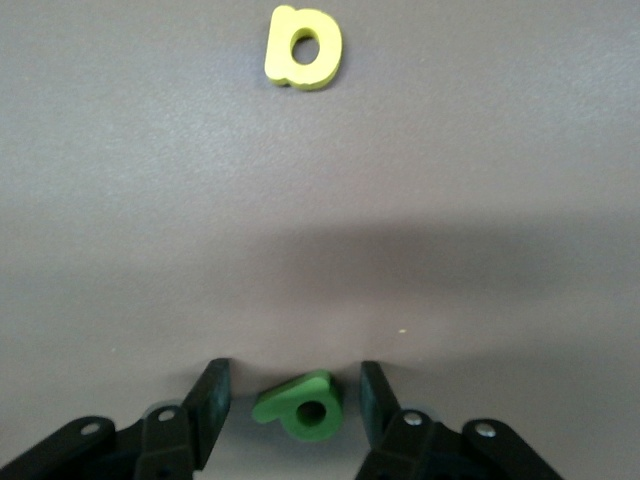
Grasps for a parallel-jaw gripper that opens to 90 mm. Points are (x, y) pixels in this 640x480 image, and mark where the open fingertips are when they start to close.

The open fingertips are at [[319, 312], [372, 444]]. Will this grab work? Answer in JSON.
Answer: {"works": false, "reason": "slips"}

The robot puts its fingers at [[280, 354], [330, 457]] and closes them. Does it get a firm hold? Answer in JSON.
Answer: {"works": true}

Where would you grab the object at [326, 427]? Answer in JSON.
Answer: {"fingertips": [[276, 356], [323, 458]]}

